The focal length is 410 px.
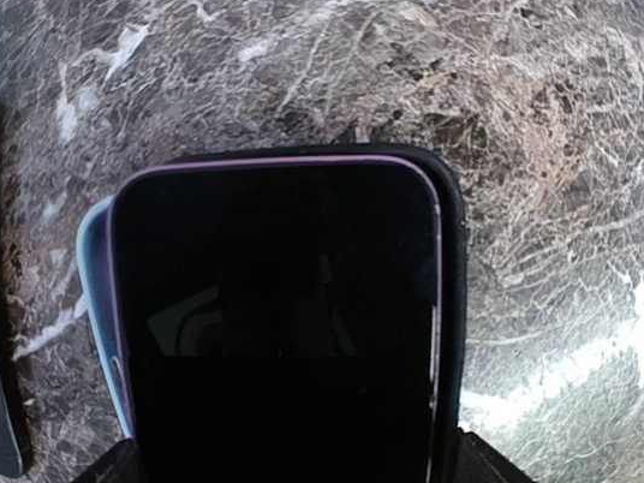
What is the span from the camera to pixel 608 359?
0.361 ft

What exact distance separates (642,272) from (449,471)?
9.0 centimetres

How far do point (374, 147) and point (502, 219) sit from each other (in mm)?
42

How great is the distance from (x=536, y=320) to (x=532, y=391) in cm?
2.3

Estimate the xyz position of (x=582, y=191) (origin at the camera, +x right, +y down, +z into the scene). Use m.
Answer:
(0.079, -0.015, 0.108)

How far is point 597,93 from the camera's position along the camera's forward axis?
10.6 cm

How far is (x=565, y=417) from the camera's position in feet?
0.365

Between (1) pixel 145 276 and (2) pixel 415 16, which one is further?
(2) pixel 415 16

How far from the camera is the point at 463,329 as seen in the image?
0.306ft

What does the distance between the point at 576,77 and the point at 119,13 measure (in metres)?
0.146

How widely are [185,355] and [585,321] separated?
0.378ft

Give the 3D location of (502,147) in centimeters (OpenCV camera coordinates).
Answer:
(5.1, -2.6, 10.8)

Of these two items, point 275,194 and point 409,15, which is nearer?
point 275,194

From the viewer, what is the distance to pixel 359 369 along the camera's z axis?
0.087 metres

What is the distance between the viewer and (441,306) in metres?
0.087

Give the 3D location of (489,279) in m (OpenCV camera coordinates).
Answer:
(0.047, 0.010, 0.110)

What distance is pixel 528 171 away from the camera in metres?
0.108

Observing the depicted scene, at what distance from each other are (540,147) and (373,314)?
7.1cm

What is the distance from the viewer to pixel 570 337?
0.110 meters

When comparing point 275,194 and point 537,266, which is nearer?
point 275,194

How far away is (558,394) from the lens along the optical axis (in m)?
0.111
